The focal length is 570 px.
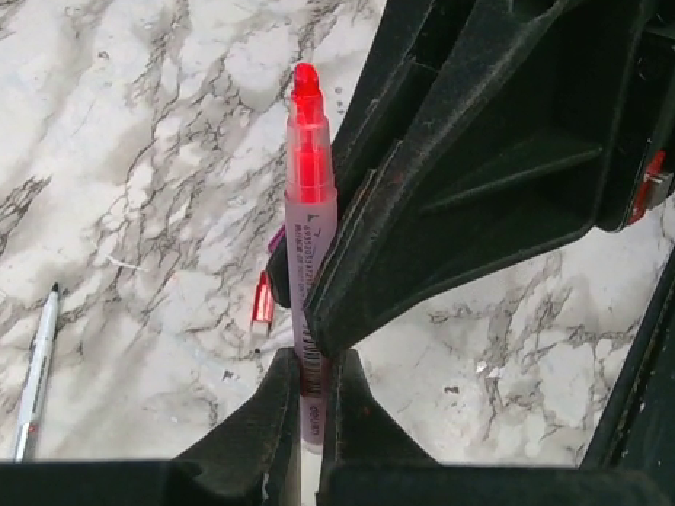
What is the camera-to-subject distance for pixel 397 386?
1.129 feet

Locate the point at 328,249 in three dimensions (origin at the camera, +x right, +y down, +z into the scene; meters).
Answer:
(-0.002, -0.001, 0.125)

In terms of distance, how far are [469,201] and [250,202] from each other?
0.267m

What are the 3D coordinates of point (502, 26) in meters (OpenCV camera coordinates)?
(0.031, -0.042, 0.107)

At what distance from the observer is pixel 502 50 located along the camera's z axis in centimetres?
10.7

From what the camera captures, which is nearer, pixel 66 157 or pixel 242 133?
pixel 66 157

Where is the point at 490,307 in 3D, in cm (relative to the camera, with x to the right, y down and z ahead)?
(10.2, 3.7, 37.7)

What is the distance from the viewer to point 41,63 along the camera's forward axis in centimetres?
39.7

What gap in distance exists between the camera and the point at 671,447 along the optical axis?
0.358 m

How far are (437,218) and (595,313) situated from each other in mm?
309

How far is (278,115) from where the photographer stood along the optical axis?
412 millimetres

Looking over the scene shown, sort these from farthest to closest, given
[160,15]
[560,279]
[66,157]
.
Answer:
[160,15]
[560,279]
[66,157]

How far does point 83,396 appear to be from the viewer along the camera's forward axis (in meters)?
0.312

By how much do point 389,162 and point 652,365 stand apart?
13.60 inches

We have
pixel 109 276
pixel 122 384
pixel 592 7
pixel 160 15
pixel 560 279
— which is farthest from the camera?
pixel 160 15

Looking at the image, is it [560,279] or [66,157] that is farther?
[560,279]

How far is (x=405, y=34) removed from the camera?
0.125m

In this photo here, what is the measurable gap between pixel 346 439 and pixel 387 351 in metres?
0.271

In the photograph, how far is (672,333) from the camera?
15.45 inches

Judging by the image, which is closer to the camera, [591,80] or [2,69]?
[591,80]

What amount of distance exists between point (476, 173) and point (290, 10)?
14.73 inches

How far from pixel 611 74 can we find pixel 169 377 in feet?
0.911

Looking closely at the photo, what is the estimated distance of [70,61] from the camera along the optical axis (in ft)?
1.319
